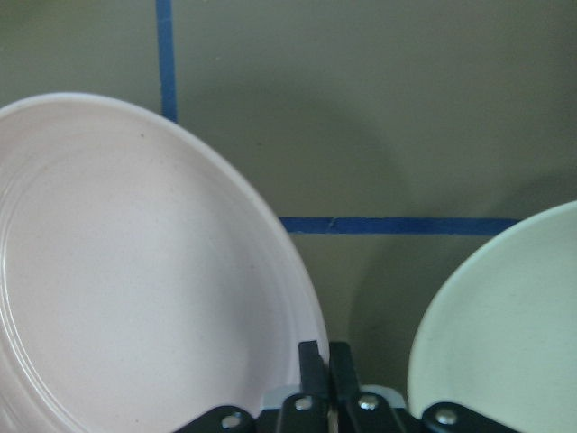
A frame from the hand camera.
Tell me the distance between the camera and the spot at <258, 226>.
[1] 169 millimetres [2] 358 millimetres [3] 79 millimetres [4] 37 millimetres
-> [1] 169 millimetres
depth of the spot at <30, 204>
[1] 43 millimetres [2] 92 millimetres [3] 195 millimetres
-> [3] 195 millimetres
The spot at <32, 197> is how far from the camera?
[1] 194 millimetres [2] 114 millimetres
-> [1] 194 millimetres
